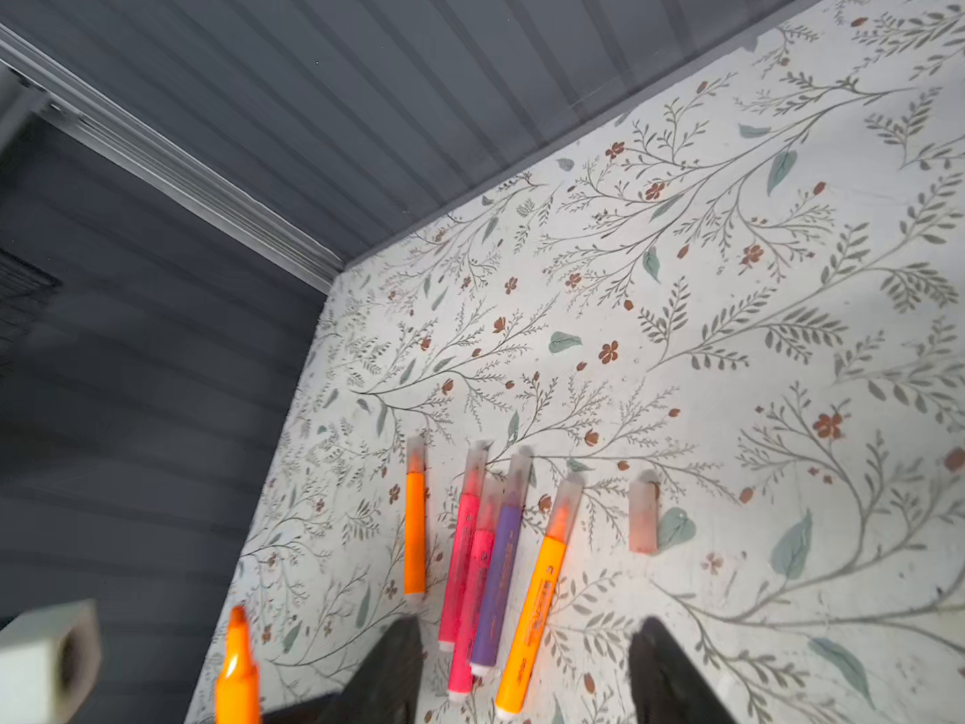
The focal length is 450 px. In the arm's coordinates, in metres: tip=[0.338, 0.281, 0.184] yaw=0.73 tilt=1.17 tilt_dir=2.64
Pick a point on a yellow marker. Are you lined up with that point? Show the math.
Yellow marker: pixel (517, 673)
Spot straight below the gripper: (750, 674)
Gap right in the image ≈ -0.126 m
Gap up in the image ≈ 0.004 m
Image right, in the arm's axes = (cos(yaw), sin(yaw)) = (cos(0.73), sin(0.73)) = (0.745, 0.667)
Image up, in the arm's axes = (-sin(yaw), cos(yaw)) = (-0.667, 0.745)
Move = gap right · image right + gap up · image up = -0.126 · (0.745, 0.667) + 0.004 · (-0.667, 0.745) = (-0.097, -0.081) m
Target = tip + move = (0.338, 0.281) + (-0.097, -0.081) = (0.241, 0.200) m
Length of the move = √((-0.097)² + (-0.081)²) = 0.126 m
Lined up (within 0.02 m)? 0.126 ≥ 0.02, so no
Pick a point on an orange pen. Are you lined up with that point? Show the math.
Orange pen: pixel (414, 524)
Spot straight below the gripper: (750, 674)
Gap right in the image ≈ -0.231 m
Gap up in the image ≈ 0.106 m
Image right, in the arm's axes = (cos(yaw), sin(yaw)) = (cos(0.73), sin(0.73)) = (0.745, 0.667)
Image up, in the arm's axes = (-sin(yaw), cos(yaw)) = (-0.667, 0.745)
Move = gap right · image right + gap up · image up = -0.231 · (0.745, 0.667) + 0.106 · (-0.667, 0.745) = (-0.243, -0.075) m
Target = tip + move = (0.338, 0.281) + (-0.243, -0.075) = (0.095, 0.206) m
Length of the move = √((-0.243)² + (-0.075)²) = 0.254 m
Lined up (within 0.02 m)? 0.254 ≥ 0.02, so no
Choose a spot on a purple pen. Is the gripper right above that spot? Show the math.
Purple pen: pixel (517, 480)
Spot straight below the gripper: (750, 674)
Gap right in the image ≈ -0.125 m
Gap up in the image ≈ 0.116 m
Image right, in the arm's axes = (cos(yaw), sin(yaw)) = (cos(0.73), sin(0.73)) = (0.745, 0.667)
Image up, in the arm's axes = (-sin(yaw), cos(yaw)) = (-0.667, 0.745)
Move = gap right · image right + gap up · image up = -0.125 · (0.745, 0.667) + 0.116 · (-0.667, 0.745) = (-0.170, 0.003) m
Target = tip + move = (0.338, 0.281) + (-0.170, 0.003) = (0.168, 0.284) m
Length of the move = √((-0.170)² + 0.003²) = 0.170 m
Lined up (within 0.02 m)? 0.170 ≥ 0.02, so no
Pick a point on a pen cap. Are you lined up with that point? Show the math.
Pen cap: pixel (571, 485)
Spot straight below the gripper: (750, 674)
Gap right in the image ≈ -0.080 m
Gap up in the image ≈ 0.101 m
Image right, in the arm's axes = (cos(yaw), sin(yaw)) = (cos(0.73), sin(0.73)) = (0.745, 0.667)
Image up, in the arm's axes = (-sin(yaw), cos(yaw)) = (-0.667, 0.745)
Move = gap right · image right + gap up · image up = -0.080 · (0.745, 0.667) + 0.101 · (-0.667, 0.745) = (-0.127, 0.022) m
Target = tip + move = (0.338, 0.281) + (-0.127, 0.022) = (0.211, 0.303) m
Length of the move = √((-0.127)² + 0.022²) = 0.129 m
Lined up (within 0.02 m)? 0.129 ≥ 0.02, so no
